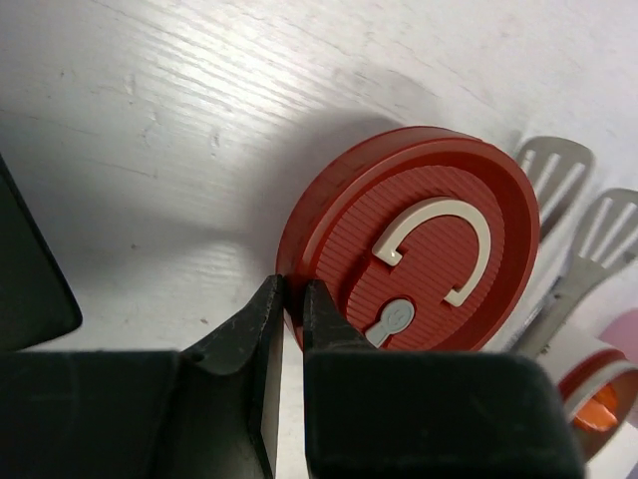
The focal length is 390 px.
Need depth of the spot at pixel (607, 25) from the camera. 0.221 m
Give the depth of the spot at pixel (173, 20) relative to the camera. 0.131 m
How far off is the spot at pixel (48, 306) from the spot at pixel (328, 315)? 0.091 m
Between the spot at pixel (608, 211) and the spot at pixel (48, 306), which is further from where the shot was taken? the spot at pixel (608, 211)
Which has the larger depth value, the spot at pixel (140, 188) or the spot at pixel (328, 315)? the spot at pixel (140, 188)
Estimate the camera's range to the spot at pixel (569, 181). 0.259 m
